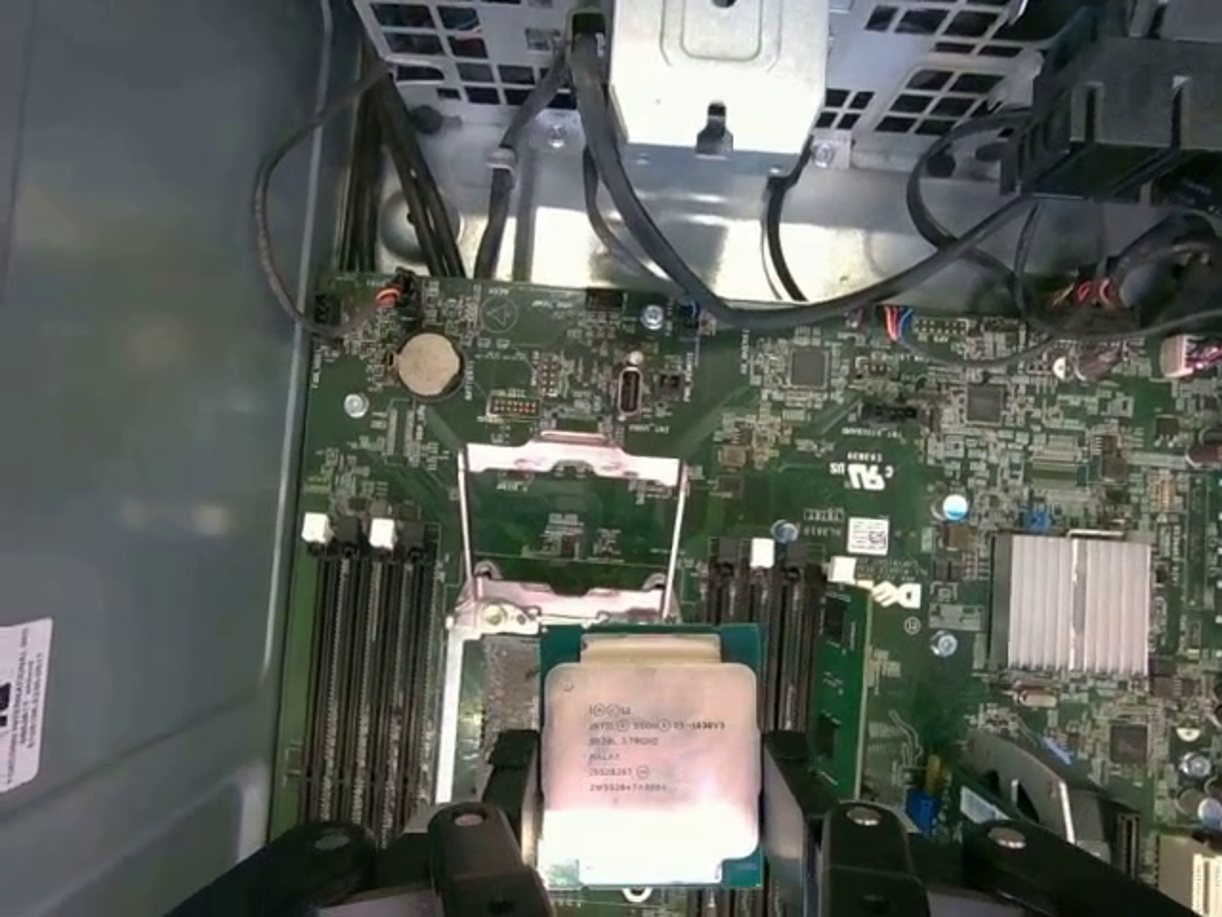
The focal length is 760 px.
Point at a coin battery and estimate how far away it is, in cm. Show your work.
Location: (426, 360)
Opposite edges: (405, 340), (455, 390)
Apparent size = sqrt((455 - 405)^2 + (390 - 340)^2) = 71 px
Physical size ≈ 2.3 cm
Depth = focal length * physical size / apparent size = 760 * 2.3 / 71 = 24.6 cm
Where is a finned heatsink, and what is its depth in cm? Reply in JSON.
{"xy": [1072, 602], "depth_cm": 23.0}
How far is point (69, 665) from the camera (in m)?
0.149
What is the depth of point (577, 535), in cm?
24.4
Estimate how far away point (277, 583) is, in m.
0.238
